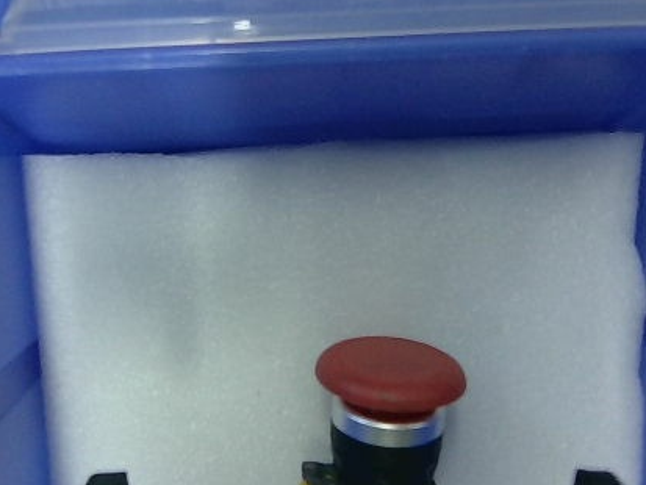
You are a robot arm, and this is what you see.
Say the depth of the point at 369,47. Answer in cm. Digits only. 16.1
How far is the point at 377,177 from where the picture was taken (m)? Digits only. 0.201
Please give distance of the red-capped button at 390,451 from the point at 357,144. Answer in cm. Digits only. 8.1
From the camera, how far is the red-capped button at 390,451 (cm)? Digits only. 18.1
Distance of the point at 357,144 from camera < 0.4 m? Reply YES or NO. YES.
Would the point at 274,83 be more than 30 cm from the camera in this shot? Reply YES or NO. NO.
